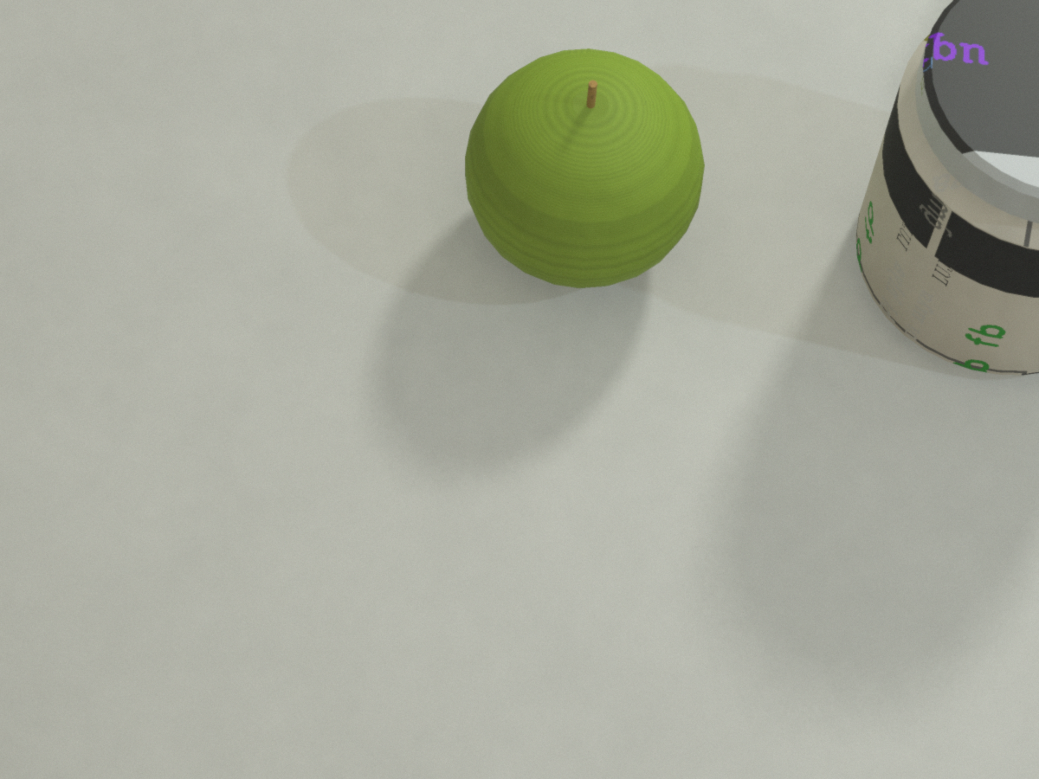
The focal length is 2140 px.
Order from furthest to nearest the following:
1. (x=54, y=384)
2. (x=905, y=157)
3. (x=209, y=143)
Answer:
(x=209, y=143) > (x=54, y=384) > (x=905, y=157)

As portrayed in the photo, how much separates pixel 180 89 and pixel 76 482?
142 millimetres

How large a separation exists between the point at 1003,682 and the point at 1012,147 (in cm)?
15.1

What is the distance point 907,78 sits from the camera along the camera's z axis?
23.93 inches

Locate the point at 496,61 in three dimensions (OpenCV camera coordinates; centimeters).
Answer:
(-0.8, -10.7, 70.2)

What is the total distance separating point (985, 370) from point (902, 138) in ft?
0.281

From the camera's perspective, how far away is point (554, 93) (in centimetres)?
61.8

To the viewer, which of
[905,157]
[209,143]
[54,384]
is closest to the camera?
[905,157]

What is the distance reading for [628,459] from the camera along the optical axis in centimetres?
63.6

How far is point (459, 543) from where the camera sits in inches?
24.46

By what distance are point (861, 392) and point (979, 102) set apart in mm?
105

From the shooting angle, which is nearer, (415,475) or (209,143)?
(415,475)

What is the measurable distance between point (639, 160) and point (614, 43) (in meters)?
0.107

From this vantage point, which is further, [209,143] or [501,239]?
[209,143]

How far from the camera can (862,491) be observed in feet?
2.077

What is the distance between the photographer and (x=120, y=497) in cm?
62.5

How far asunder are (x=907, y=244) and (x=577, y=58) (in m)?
0.110

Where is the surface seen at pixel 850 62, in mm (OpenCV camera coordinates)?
(109, -108, 706)

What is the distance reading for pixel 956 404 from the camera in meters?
0.648

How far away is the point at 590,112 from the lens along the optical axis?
2.012ft

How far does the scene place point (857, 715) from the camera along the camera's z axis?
1.970 ft

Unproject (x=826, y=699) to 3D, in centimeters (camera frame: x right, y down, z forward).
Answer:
(8.6, 8.7, 60.2)
